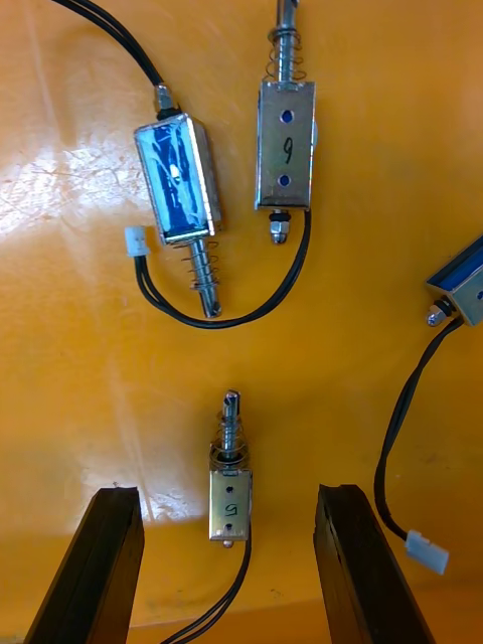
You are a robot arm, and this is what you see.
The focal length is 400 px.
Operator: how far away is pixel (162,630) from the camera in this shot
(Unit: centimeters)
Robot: 16.4 centimetres
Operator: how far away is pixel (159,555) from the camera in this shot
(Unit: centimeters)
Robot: 15.5 centimetres
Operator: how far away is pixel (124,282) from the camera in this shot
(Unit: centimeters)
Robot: 12.2 centimetres
